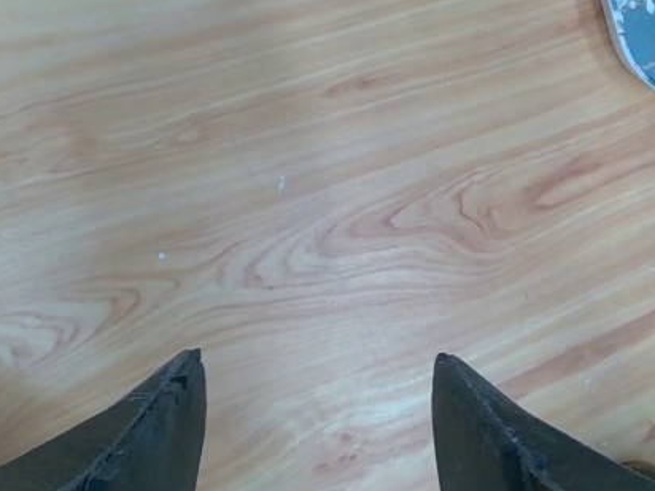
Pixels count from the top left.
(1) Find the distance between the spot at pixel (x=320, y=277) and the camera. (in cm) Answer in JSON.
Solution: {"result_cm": 33.3}
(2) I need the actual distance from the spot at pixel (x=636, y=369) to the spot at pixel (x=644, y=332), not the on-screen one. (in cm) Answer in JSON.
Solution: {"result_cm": 2.2}
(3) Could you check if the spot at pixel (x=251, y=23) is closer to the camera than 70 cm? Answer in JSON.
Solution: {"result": true}
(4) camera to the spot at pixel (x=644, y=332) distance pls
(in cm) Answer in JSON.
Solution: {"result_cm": 39.4}
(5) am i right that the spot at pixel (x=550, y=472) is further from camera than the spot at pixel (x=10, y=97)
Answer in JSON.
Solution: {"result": false}
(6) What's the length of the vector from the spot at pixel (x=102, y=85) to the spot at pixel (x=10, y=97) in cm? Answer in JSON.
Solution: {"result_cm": 3.8}
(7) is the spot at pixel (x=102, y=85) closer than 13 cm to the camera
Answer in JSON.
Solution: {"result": false}
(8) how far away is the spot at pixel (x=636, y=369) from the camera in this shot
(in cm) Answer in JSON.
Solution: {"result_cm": 39.4}
